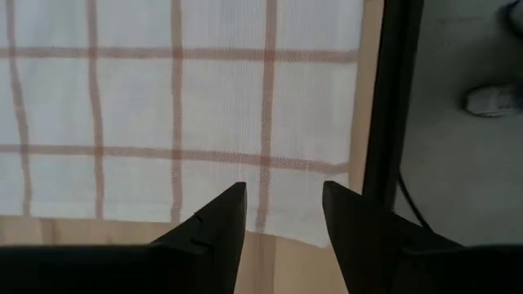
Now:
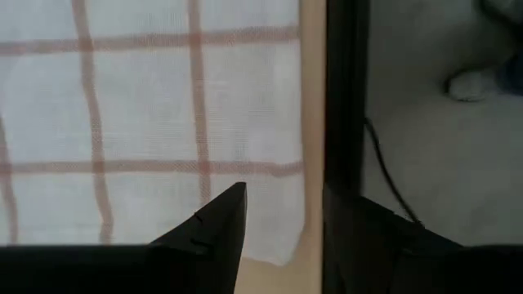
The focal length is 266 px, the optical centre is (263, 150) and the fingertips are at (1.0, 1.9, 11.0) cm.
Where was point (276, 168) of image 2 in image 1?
[326, 167]
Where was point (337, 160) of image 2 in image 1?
[378, 165]
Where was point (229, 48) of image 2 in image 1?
[297, 65]
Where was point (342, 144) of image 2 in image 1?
[384, 152]
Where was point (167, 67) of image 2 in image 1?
[243, 77]
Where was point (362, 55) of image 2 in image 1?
[410, 80]
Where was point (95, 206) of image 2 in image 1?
[169, 187]
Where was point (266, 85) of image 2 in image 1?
[325, 98]
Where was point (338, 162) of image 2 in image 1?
[379, 166]
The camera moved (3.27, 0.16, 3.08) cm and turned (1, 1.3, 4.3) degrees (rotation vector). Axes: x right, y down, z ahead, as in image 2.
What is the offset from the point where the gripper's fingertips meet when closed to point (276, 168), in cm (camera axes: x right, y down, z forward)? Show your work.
Match in image 1: (326, 167)
Lens distortion: small
Without the rotation = (326, 167) rotated by (-1, -1.3, -4.3) degrees = (321, 167)
Shift in x = 321 − 276 = 45 px
Pixels from centre = 321 − 263 = 58 px
Depth = (focal length × move right − pixels from centre × move ahead) ÷ shift = (266 × 3.27 − 58 × 3.08) ÷ 45 = (869.82 − 178.64) ÷ 45 = 691.18 ÷ 45 = 15.4 cm
Right of the camera = (x − centre x) × depth ÷ focal length = (276 − 263) × 15.4 ÷ 266 = 0.8 cm
Down from the camera = (y − centre y) × depth ÷ focal length = (168 − 150) × 15.4 ÷ 266 = 1.0 cm
From the fingertips = (right, down, depth) − fingertips = (0.8, 1.0, 15.4) − (1.0, 1.9, 11.0) = (-0.2, -0.9, 4.4) cm
Would the fingertips close on that exact spot? no
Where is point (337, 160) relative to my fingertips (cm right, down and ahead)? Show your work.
Match in image 1: (378, 165)
Lens distortion: small
Without the rotation = (378, 165) rotated by (-1, -1.3, -4.3) degrees = (372, 161)
Shift in x = 372 − 337 = 35 px
Pixels from centre = 372 − 263 = 109 px
Depth = (focal length × move right − pixels from centre × move ahead) ÷ shift = (266 × 3.27 − 109 × 3.08) ÷ 35 = (869.82 − 335.72) ÷ 35 = 534.1 ÷ 35 = 15.3 cm
Right of the camera = (x − centre x) × depth ÷ focal length = (337 − 263) × 15.3 ÷ 266 = 4.3 cm
Down from the camera = (y − centre y) × depth ÷ focal length = (160 − 150) × 15.3 ÷ 266 = 0.6 cm
From the fingertips = (right, down, depth) − fingertips = (4.3, 0.6, 15.3) − (1.0, 1.9, 11.0) = (3.3, -1.3, 4.3) cm
Would the fingertips close on that exact spot? no
